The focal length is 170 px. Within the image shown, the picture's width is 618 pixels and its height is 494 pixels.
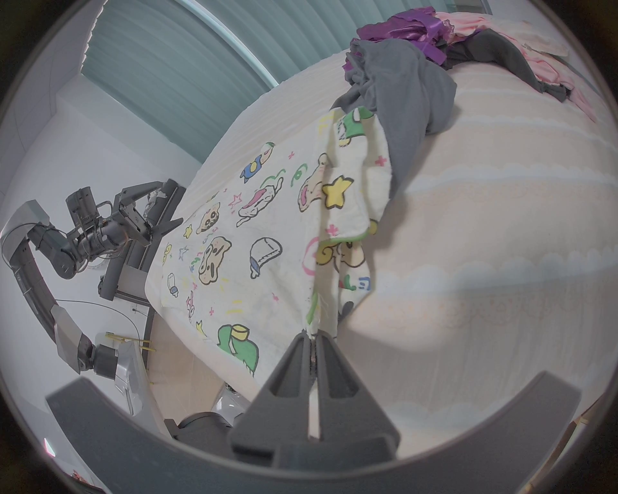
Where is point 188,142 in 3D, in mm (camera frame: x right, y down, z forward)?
(-1612, -1404, 1689)

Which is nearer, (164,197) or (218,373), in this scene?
(218,373)

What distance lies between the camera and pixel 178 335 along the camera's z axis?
8.90 inches

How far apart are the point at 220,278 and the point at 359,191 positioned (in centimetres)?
12.4

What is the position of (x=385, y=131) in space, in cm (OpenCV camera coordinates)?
(5.2, -7.9, 9.3)

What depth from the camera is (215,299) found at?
0.12 meters

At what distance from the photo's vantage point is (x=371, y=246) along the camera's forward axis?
0.367 ft

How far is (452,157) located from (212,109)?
221.3 centimetres

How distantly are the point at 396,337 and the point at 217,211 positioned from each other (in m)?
0.21

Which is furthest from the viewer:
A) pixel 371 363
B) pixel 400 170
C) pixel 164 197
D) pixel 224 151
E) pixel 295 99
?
pixel 164 197

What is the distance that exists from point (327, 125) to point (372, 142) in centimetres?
3.5

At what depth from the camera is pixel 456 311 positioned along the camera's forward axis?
6.8 centimetres

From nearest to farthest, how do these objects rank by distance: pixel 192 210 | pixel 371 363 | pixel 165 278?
1. pixel 371 363
2. pixel 165 278
3. pixel 192 210

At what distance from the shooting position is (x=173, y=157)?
5.408ft

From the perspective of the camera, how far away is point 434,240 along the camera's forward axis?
0.09 m

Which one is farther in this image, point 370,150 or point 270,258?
point 270,258

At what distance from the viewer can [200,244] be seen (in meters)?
0.16

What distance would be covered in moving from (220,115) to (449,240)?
2.24 m

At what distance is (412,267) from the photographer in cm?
9.2

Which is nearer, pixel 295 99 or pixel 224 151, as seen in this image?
pixel 295 99

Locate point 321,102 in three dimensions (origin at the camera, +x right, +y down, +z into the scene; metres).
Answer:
(0.027, -0.303, 0.278)

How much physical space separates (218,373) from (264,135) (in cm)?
47.8

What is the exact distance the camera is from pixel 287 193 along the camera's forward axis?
11.9 cm
